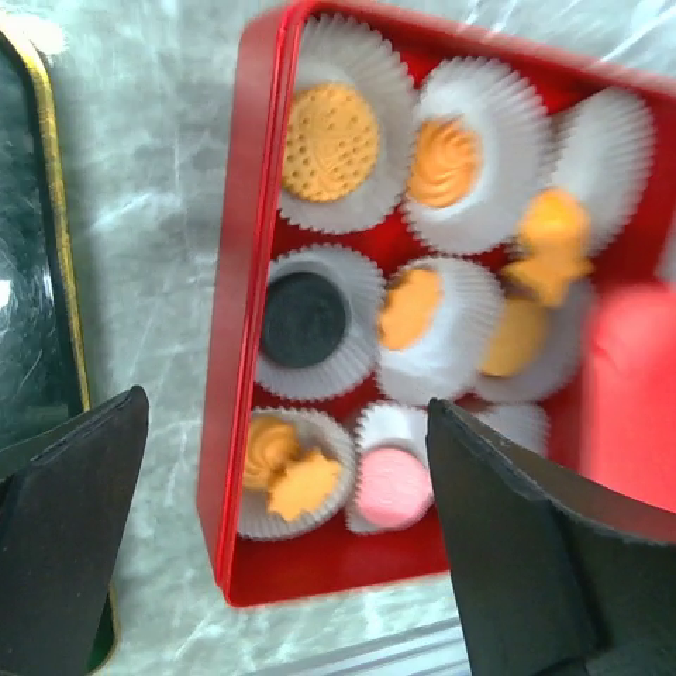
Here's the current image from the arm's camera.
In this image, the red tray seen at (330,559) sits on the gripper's right.
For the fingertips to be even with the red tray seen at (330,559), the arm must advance 0.6 inches.
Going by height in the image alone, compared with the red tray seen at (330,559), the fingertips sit higher.
